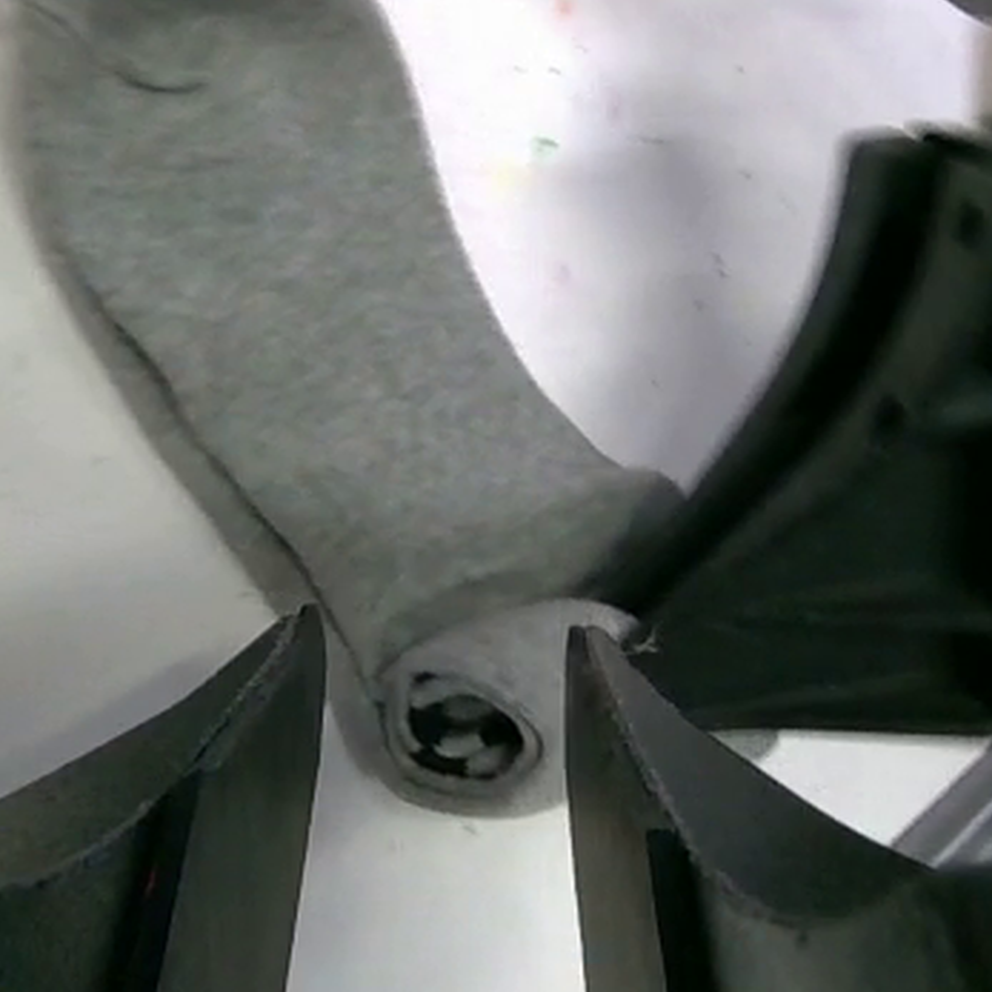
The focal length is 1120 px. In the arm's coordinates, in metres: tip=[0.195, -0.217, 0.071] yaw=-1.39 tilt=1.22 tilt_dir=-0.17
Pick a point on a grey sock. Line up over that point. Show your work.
Grey sock: at (235, 192)
Going straight down, the gripper lands at: (206, 665)
Error right in the picture ≈ -0.005 m, after correcting for the viewing angle (in raw pixels, the point is right of the landing spot)
Error up in the picture ≈ 0.084 m
Picture right, in the arm's axes = (cos(yaw), sin(yaw)) = (cos(-1.39), sin(-1.39)) = (0.180, -0.984)
Picture up, in the arm's axes = (-sin(yaw), cos(yaw)) = (0.984, 0.180)
Move = error right * picture right + error up * picture up = -0.005 * (0.180, -0.984) + 0.084 * (0.984, 0.180) = (0.082, 0.020) m
Target = tip + move = (0.195, -0.217) + (0.082, 0.020) = (0.277, -0.197) m
Length of the move = sqrt(0.082^2 + 0.020^2) = 0.084 m
Lined up before the move (within 0.02 m)? 0.084 >= 0.02, so no
